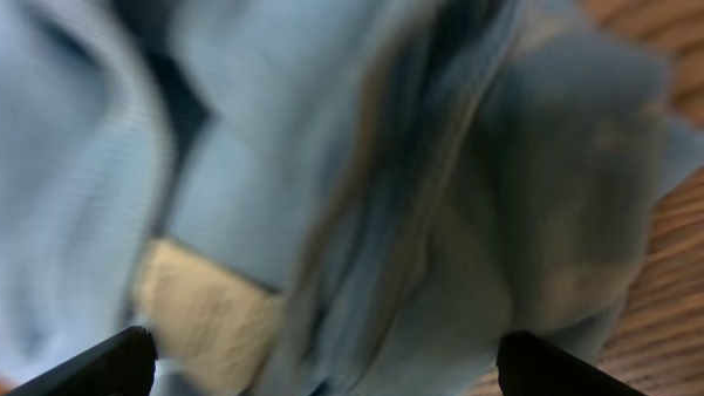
Q: For the hand to aim right at the cloth at <499, 106>, up or down according to its camera? Use a full sentence.
A: Pointing the TCP at the cloth at <499, 106> means moving it in the image up.
Q: Compute the distance along the gripper's forward axis from the finger tips to the cloth at <499, 106>. Use a full sentence.
A: In the pointing direction, the distance still to close between the jaws and the cloth at <499, 106> is 1.6 cm.
Q: Side offset from my fingertips to the cloth at <499, 106>? Use a full sentence.
A: The left/right displacement of the cloth at <499, 106> relative to the tool tip is 3.9 cm to the right.
